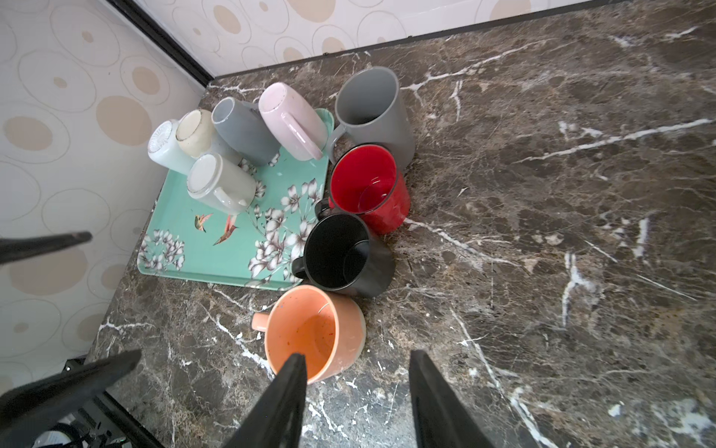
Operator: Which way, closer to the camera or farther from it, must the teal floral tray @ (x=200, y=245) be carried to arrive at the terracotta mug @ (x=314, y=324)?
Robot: Closer.
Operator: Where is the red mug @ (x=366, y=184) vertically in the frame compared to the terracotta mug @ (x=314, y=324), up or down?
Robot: Up.
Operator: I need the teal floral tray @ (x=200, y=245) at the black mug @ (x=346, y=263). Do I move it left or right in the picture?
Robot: Right.
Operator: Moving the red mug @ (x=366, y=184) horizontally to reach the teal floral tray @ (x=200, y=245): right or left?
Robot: Left.
